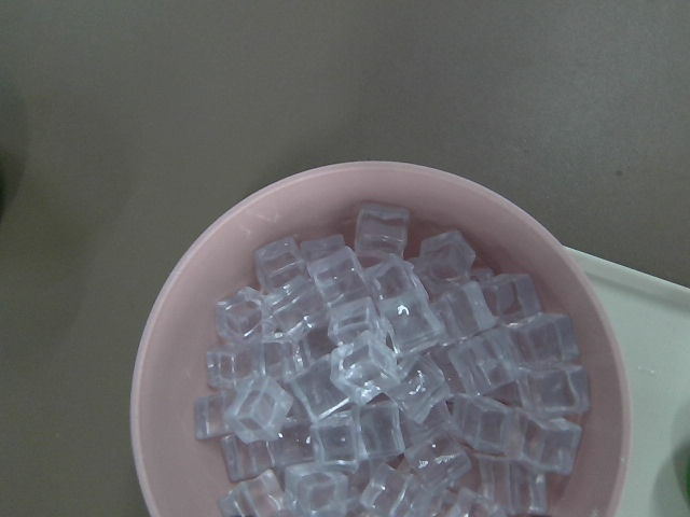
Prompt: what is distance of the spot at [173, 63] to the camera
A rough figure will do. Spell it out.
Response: Three hundred fifty millimetres.

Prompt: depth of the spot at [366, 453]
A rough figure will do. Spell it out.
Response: Two hundred thirty-three millimetres.

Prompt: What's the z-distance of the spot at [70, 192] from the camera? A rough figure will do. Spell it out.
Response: Three hundred forty-six millimetres.

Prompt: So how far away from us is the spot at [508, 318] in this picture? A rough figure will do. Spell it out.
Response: Two hundred thirty-one millimetres.

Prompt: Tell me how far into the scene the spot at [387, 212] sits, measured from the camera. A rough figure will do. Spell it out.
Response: Two hundred forty-eight millimetres.

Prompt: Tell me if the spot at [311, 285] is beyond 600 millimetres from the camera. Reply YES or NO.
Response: NO.

